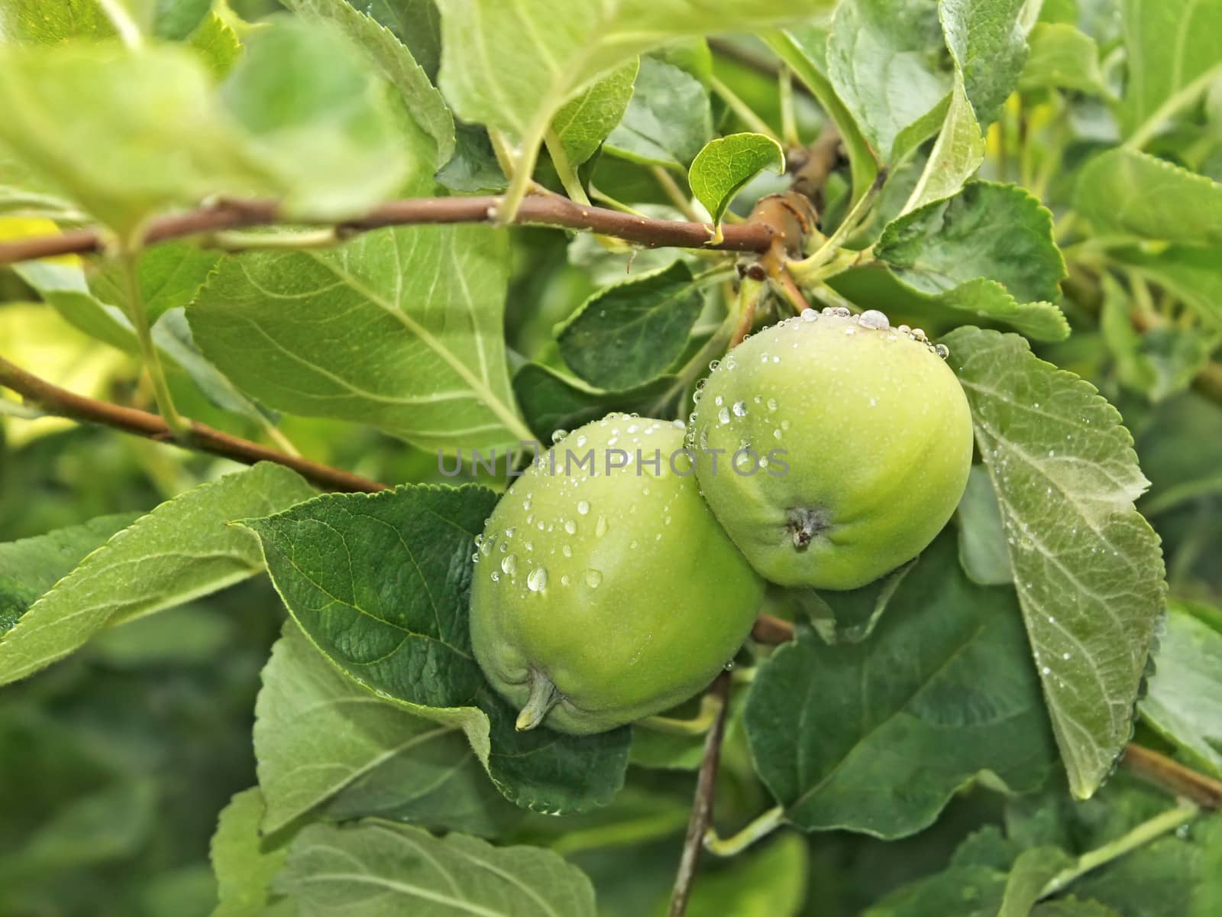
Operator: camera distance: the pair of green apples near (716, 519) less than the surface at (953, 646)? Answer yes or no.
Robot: yes
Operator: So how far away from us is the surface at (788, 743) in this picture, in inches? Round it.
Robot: 15 in
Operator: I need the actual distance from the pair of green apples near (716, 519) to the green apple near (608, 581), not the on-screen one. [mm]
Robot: 22 mm
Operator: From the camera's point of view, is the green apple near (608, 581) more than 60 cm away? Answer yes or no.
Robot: no
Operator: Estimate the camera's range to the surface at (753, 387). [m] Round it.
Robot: 0.28 m
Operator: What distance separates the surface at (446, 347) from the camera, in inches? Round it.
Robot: 14 in
